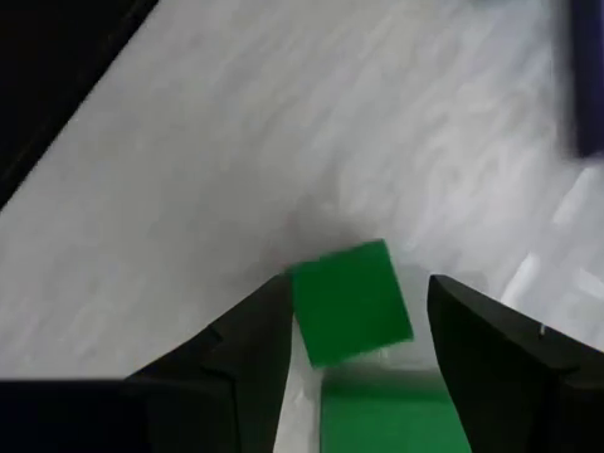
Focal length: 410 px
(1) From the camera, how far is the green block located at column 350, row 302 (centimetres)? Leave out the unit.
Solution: 12.0
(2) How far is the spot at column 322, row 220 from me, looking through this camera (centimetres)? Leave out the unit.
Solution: 14.6
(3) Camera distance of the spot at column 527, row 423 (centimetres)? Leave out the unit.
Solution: 6.3
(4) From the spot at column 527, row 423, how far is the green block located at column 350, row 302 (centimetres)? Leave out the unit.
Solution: 6.2
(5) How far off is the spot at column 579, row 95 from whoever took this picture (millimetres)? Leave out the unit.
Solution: 142
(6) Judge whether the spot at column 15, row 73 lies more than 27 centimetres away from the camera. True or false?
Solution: false
